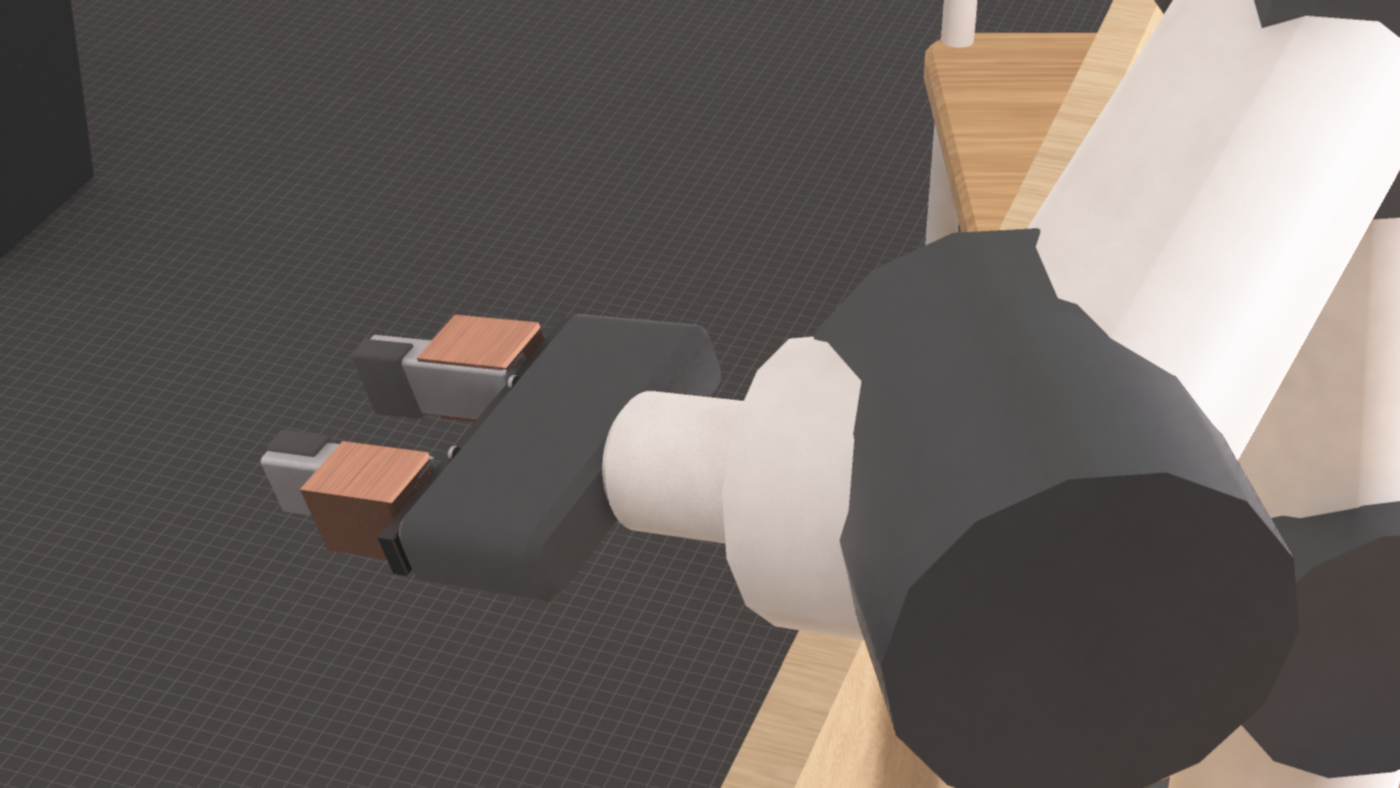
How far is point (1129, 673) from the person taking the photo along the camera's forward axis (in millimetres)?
627

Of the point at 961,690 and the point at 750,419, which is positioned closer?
the point at 961,690

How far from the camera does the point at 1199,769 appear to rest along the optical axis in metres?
0.921

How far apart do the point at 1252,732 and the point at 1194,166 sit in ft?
0.823

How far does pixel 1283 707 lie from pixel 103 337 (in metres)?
1.968

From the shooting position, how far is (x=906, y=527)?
61.4cm

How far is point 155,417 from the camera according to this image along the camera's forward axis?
2.514 m

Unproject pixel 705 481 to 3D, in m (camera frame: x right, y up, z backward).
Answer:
(0.002, -0.024, -0.696)

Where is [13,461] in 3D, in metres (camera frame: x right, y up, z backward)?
(-0.658, -0.065, -2.449)

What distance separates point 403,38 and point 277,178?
0.380 metres

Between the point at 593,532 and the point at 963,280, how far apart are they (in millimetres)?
130

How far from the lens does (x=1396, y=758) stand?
86.7cm

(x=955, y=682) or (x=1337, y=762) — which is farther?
(x=1337, y=762)

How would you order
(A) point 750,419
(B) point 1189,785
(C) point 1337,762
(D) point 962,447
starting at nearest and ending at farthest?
(D) point 962,447
(A) point 750,419
(C) point 1337,762
(B) point 1189,785

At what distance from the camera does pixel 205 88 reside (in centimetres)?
309.7

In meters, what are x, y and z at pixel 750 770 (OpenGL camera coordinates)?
(0.015, -0.110, -0.746)

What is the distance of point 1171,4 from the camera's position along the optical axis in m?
0.740

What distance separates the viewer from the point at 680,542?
2.360 metres

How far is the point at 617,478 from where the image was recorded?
71.2 centimetres

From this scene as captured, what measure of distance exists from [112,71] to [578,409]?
2520 millimetres

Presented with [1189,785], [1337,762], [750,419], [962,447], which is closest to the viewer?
[962,447]

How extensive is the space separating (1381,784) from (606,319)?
0.341m
